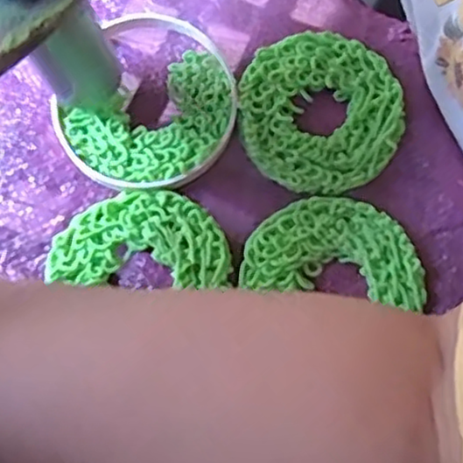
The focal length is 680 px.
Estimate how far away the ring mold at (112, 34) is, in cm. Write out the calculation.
Edges: (51, 100), (238, 100)
Real span ≈ 8.9 cm
Span in pixels = 238 - 51 = 187 px
Distance from the camera = focal length × real span / span in pixels = 680 × 8.9 / 187 = 32.4 cm
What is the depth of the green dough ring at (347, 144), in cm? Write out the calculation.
Edges: (238, 115), (405, 114)
Real span ≈ 8.0 cm
Span in pixels = √((405 - 238)² + (115 - 114)²) = 167 px
Distance from the camera = focal length × real span / span in pixels = 680 × 8.0 / 167 = 32.6 cm
